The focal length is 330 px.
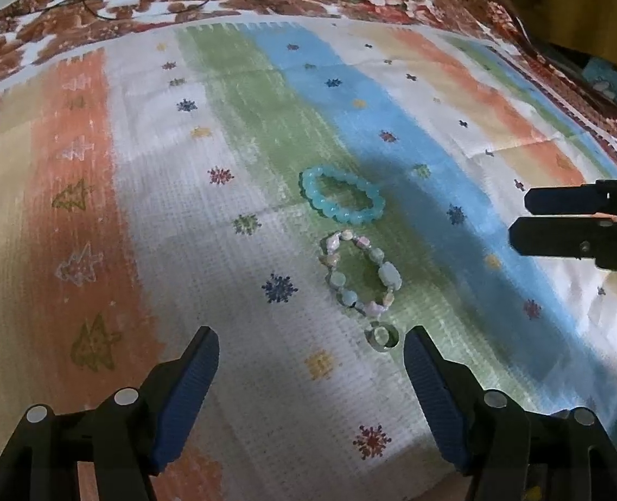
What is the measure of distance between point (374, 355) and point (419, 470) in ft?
0.281

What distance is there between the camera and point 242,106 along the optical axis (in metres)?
0.334

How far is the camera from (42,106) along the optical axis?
0.944 ft

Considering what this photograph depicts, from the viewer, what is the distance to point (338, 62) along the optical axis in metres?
0.438

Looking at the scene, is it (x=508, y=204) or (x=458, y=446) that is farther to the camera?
(x=508, y=204)

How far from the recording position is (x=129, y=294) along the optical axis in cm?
20.1

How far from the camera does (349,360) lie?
0.676 ft

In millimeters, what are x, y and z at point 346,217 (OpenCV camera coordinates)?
(31, -27, 273)

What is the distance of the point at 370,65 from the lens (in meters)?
0.451

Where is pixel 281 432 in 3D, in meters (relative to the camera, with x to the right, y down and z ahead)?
(-0.015, 0.105, 0.172)

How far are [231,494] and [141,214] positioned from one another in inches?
8.13

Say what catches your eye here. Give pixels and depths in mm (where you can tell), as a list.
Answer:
- small ring (381, 336)
- turquoise bead bracelet (342, 201)
- striped cloth (34, 244): 200 mm
- pastel stone bracelet (362, 278)

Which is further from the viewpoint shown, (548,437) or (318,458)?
(318,458)

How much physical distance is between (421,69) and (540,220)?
1.573 ft

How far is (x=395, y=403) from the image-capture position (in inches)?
7.65

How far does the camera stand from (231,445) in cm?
16.1

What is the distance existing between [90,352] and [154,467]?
15.4 cm

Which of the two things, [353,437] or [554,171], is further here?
[554,171]
